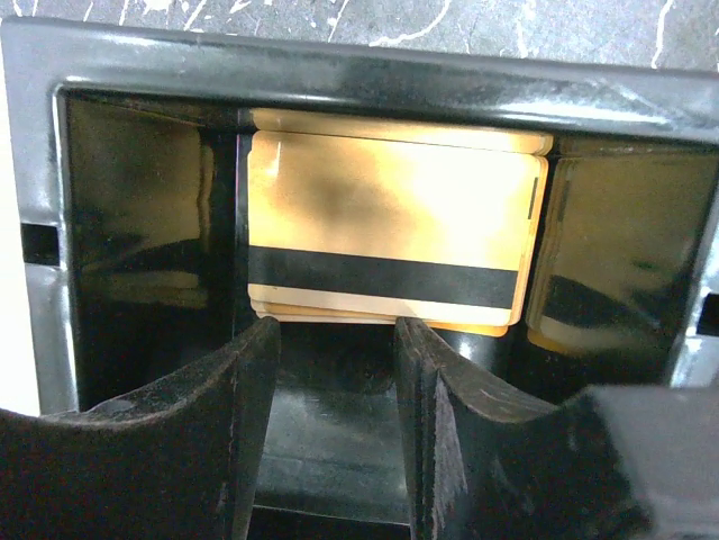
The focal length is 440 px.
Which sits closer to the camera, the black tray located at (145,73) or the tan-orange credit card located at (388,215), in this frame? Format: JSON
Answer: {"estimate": "black tray"}
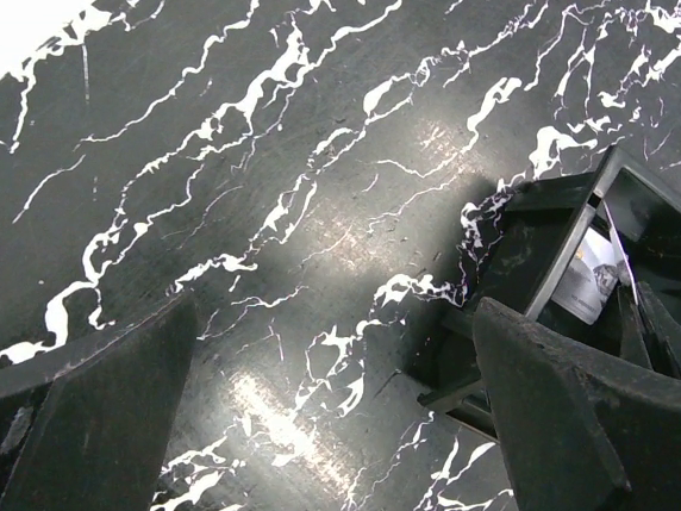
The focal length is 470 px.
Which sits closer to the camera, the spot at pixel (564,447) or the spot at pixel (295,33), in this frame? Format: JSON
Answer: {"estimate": "spot at pixel (564,447)"}
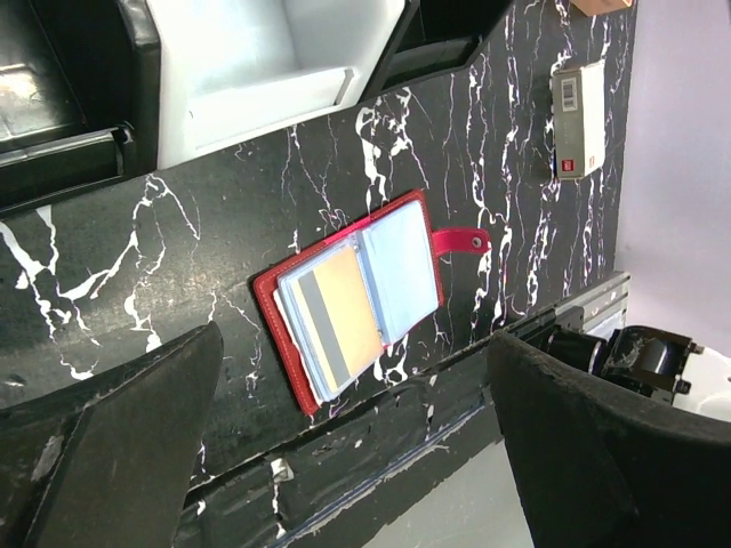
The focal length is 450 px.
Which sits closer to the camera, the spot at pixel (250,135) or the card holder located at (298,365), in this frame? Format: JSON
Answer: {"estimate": "spot at pixel (250,135)"}
